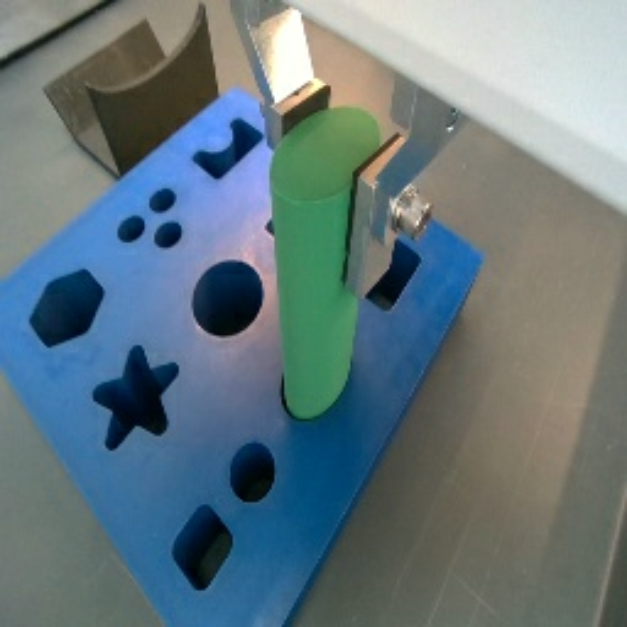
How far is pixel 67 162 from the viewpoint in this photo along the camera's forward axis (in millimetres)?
359

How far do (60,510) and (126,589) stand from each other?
5.7 centimetres

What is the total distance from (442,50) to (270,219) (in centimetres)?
19.2

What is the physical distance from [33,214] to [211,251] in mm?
200

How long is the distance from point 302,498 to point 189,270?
12.6 cm

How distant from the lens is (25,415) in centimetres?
25.3

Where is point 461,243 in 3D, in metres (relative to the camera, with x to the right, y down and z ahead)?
(0.101, -0.035, 0.248)

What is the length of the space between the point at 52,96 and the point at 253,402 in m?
0.32

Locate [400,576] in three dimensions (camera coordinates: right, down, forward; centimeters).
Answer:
(5.2, 10.9, 21.2)

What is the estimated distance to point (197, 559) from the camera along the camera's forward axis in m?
0.20

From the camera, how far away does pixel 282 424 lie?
0.647 ft

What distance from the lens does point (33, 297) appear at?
23.2 centimetres

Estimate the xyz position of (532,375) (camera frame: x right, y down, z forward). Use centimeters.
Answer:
(15.6, 3.1, 26.2)

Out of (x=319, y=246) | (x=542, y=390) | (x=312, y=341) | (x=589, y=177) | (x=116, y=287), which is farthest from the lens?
(x=542, y=390)

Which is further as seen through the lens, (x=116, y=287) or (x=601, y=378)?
(x=601, y=378)

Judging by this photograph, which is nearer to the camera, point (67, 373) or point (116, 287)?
point (67, 373)

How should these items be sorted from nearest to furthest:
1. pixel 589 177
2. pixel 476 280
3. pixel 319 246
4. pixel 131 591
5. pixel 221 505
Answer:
pixel 589 177 → pixel 319 246 → pixel 221 505 → pixel 131 591 → pixel 476 280

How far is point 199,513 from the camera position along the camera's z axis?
0.18 m

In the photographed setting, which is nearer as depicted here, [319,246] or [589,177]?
[589,177]

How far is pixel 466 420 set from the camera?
0.820 ft

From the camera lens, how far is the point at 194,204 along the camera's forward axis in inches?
10.40

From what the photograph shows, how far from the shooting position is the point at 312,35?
447 mm

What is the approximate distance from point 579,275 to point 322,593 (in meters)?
0.26
